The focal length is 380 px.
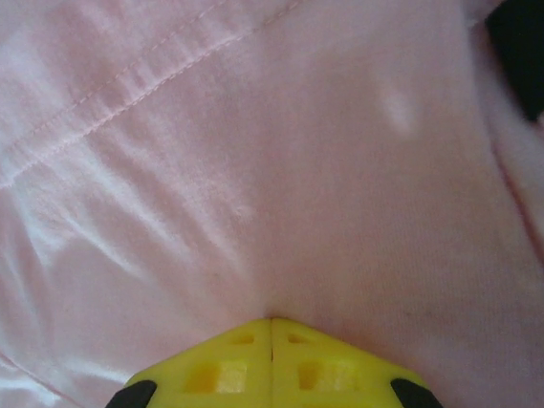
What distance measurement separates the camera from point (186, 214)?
0.094 m

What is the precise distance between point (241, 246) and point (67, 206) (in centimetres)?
5.7

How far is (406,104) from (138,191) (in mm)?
68

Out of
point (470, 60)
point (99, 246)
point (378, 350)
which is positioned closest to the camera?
point (470, 60)

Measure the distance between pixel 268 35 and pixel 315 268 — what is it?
0.169 ft

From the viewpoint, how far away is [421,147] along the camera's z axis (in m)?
0.072

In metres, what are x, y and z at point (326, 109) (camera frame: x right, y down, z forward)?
(0.011, -0.019, 0.077)

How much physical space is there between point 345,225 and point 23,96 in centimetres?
10.0

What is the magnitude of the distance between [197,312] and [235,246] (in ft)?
0.081

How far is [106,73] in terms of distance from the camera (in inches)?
3.74

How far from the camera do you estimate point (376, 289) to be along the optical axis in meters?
0.082

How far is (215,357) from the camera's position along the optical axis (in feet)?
0.237

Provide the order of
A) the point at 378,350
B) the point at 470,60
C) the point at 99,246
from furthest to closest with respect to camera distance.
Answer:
the point at 99,246, the point at 378,350, the point at 470,60

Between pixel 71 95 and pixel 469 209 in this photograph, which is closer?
pixel 469 209

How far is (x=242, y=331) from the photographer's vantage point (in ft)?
0.273

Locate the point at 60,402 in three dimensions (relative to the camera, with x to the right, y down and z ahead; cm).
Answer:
(-8.1, 7.6, 14.3)

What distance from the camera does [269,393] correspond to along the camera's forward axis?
61 mm

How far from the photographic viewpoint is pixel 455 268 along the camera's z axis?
75 mm

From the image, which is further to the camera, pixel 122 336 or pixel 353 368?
pixel 122 336

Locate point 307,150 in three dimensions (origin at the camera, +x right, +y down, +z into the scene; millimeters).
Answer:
(8, -12, 81)

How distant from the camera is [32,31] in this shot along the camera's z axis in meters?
0.103

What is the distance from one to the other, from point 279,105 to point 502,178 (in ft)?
0.147

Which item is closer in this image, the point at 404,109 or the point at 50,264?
the point at 404,109
